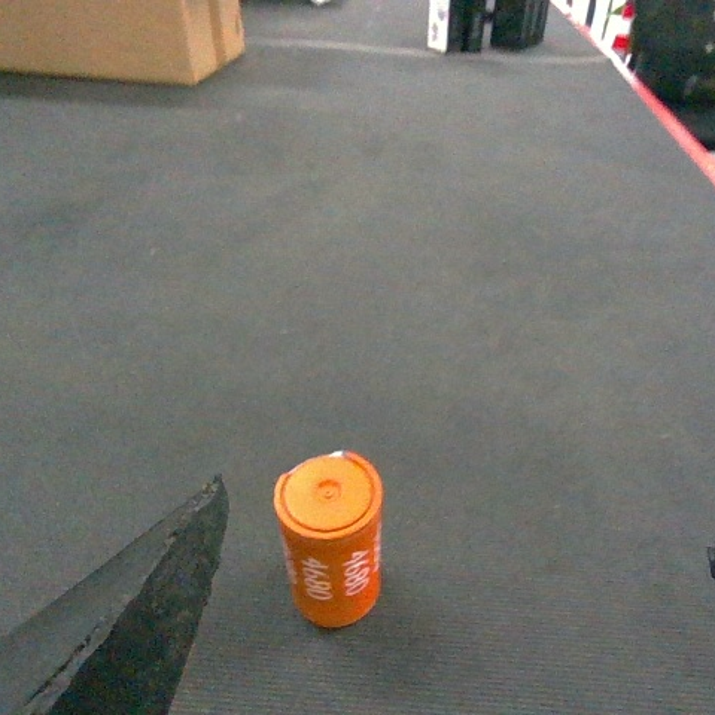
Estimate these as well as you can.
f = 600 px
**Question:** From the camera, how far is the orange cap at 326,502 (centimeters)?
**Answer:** Around 25.1 centimeters.

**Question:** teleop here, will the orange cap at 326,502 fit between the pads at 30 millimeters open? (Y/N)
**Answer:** N.

